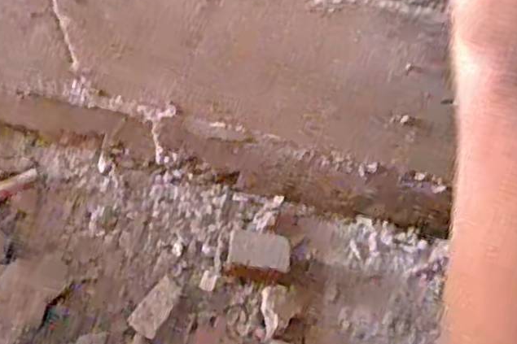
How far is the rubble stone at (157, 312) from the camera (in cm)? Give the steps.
Edges: (174, 280), (136, 334)
Physical size ≈ 7.3 cm
Size in the image = √((174 − 136)² + (334 − 280)²) = 66 px
Focal length ≈ 610 px
Distance from the camera = focal length × physical size / size in the image = 610 × 7.3 / 66 = 67.5 cm
